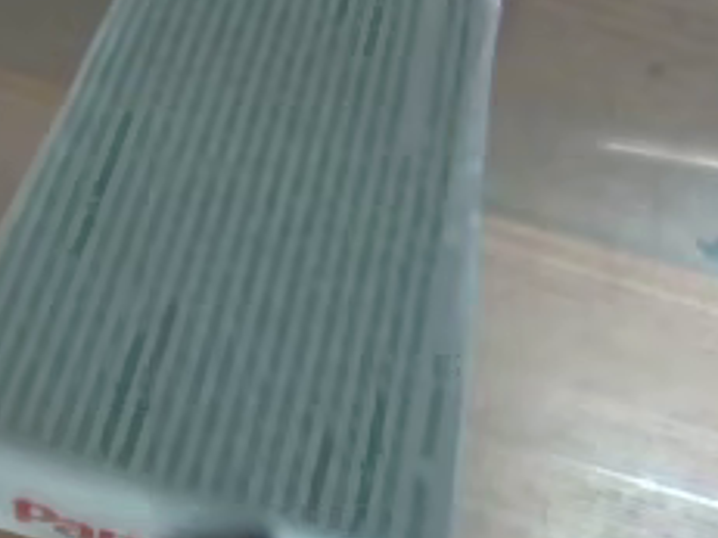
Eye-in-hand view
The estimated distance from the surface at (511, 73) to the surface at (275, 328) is 0.11 m.
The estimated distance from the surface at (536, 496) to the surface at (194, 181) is 0.16 m.
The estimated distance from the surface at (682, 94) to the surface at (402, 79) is 0.09 m.
